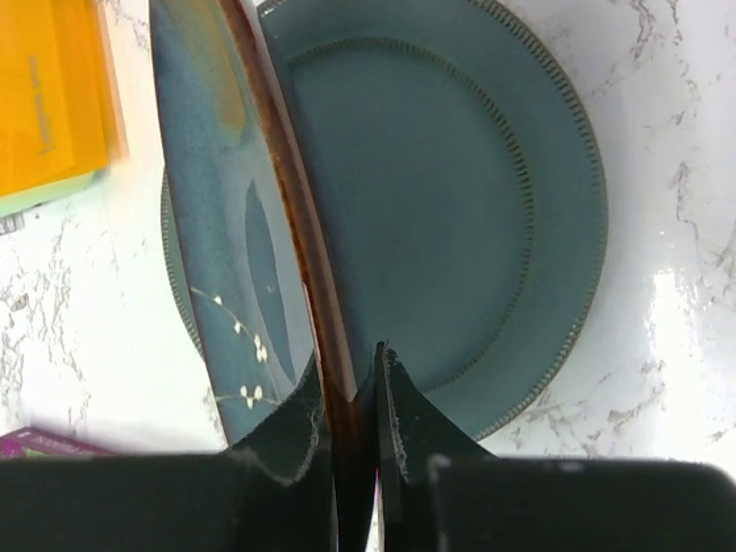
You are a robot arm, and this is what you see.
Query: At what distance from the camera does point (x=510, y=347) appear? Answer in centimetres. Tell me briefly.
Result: From where the picture was taken, point (x=510, y=347) is about 21.4 centimetres away.
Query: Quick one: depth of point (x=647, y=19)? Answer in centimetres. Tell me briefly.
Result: In camera coordinates, point (x=647, y=19) has a depth of 19.2 centimetres.
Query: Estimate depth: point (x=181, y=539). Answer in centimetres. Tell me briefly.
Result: The distance from the camera to point (x=181, y=539) is 3.1 centimetres.
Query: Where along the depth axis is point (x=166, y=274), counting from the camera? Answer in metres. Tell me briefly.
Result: Point (x=166, y=274) sits 0.311 metres from the camera.
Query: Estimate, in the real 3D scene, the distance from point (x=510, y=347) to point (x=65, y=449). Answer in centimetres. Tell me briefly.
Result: The vector from point (x=510, y=347) to point (x=65, y=449) has a length of 31.9 centimetres.
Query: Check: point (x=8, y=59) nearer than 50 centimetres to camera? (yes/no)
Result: Yes
